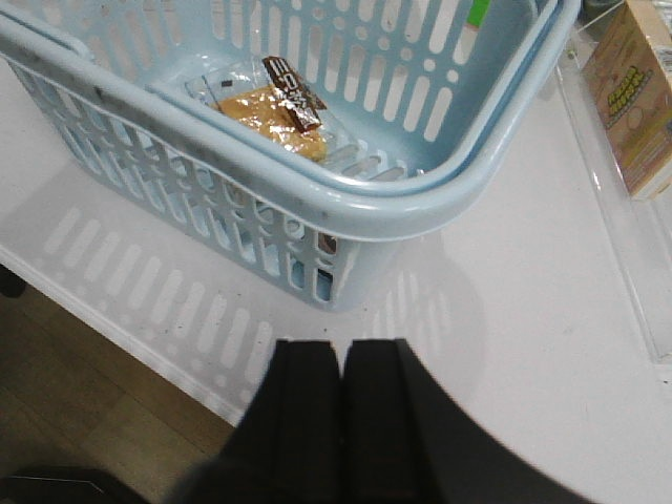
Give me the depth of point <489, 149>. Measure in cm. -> It's roughly 21.6 cm from the lens.
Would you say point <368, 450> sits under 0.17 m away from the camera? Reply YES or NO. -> YES
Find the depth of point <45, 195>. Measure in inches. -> Estimated at 15.8 in.
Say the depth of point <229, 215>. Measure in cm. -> 30.7 cm.
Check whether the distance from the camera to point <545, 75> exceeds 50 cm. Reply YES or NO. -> NO
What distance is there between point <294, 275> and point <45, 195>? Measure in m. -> Looks like 0.208 m.
